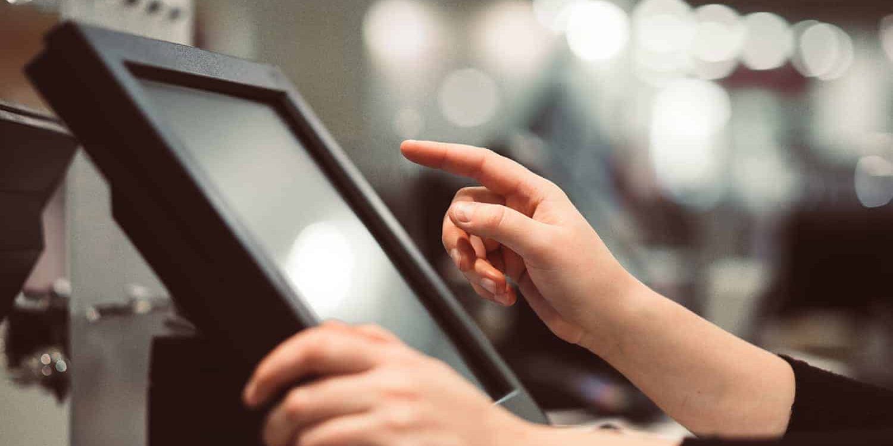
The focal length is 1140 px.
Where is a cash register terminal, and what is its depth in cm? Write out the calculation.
Location: (252, 201)
Endpoints: (48, 44), (541, 422)
Span in pixels = √((541 - 48)² + (422 - 44)²) = 621 px
Physical span ≈ 35.3 cm
Distance = focal length · physical span / span in pixels = 1140 · 35.3 / 621 = 64.8 cm
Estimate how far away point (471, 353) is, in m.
0.76
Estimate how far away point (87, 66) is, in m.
0.58
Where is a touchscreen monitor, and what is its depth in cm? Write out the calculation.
Location: (296, 213)
Endpoints: (143, 79), (475, 382)
Span in pixels = √((475 - 143)² + (382 - 79)²) = 449 px
Physical span ≈ 27.5 cm
Distance = focal length · physical span / span in pixels = 1140 · 27.5 / 449 = 69.8 cm
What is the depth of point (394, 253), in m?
0.77
